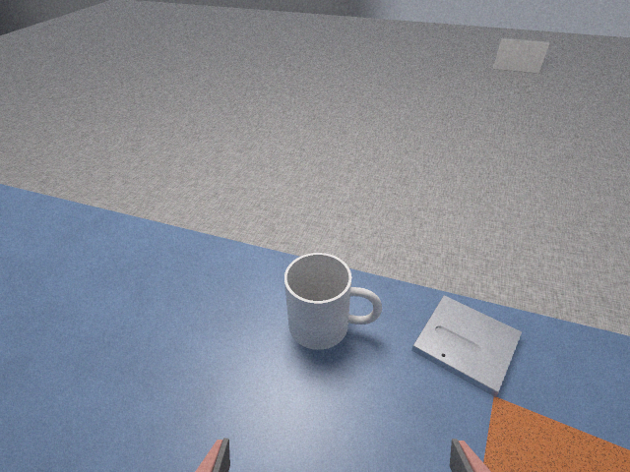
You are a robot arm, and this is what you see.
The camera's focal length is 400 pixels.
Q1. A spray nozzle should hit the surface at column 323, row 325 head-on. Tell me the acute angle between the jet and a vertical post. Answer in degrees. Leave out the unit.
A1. 90

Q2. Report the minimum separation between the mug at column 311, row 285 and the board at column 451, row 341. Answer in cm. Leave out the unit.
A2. 5

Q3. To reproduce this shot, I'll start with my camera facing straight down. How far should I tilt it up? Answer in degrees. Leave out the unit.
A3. 48

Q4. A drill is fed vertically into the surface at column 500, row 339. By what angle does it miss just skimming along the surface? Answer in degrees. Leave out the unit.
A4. 90

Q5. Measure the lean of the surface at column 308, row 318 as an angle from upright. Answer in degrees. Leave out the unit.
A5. 0

